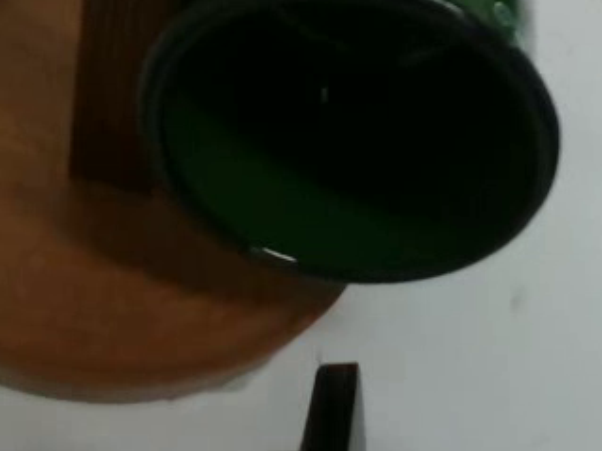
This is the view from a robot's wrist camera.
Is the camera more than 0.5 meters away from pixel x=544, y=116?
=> no
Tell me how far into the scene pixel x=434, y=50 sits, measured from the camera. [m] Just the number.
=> 0.288
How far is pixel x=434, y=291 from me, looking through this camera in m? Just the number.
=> 0.352
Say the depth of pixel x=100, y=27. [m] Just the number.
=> 0.268
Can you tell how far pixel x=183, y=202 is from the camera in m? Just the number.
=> 0.265
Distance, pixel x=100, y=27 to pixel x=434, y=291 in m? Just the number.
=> 0.137
